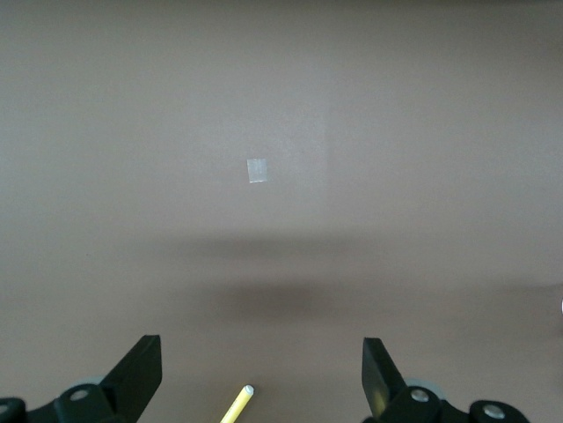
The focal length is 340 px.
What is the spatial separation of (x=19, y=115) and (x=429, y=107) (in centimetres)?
52.9

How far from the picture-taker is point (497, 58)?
0.438 m

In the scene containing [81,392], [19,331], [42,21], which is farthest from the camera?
[19,331]

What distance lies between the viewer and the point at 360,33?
17.01 inches

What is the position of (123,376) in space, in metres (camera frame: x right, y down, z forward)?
(-0.055, 0.055, 0.116)

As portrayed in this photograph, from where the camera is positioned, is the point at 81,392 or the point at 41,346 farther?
the point at 41,346

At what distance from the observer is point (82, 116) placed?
43.5cm

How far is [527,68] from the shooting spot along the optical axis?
440 millimetres

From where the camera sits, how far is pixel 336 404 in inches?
18.79

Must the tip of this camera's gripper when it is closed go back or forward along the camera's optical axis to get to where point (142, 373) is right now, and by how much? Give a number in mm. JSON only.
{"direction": "back", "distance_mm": 33}

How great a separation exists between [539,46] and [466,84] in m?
0.104

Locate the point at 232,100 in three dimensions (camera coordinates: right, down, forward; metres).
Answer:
(-0.066, -0.148, 0.437)

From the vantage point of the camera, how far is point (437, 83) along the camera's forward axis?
17.31 inches

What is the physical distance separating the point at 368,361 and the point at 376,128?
0.361 meters

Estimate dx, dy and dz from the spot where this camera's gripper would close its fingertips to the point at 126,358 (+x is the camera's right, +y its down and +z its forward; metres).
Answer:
(-0.049, -0.008, -0.036)

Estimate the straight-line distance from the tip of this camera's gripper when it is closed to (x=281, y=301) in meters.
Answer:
0.303

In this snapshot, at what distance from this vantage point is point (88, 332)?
462 millimetres

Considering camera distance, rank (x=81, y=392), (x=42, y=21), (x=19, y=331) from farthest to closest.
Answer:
(x=19, y=331) > (x=42, y=21) > (x=81, y=392)

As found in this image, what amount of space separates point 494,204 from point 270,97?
0.331m

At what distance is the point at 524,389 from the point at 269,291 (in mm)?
390

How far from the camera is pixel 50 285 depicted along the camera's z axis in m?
0.455

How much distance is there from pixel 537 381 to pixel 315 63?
53.6cm

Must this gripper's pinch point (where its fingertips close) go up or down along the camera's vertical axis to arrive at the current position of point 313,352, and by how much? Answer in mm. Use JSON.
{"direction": "down", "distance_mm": 128}

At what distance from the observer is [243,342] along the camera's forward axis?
46.7 centimetres

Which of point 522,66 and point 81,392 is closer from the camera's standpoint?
point 81,392

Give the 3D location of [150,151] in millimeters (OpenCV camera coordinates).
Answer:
(-173, -83, 441)

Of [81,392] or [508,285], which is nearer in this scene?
[81,392]
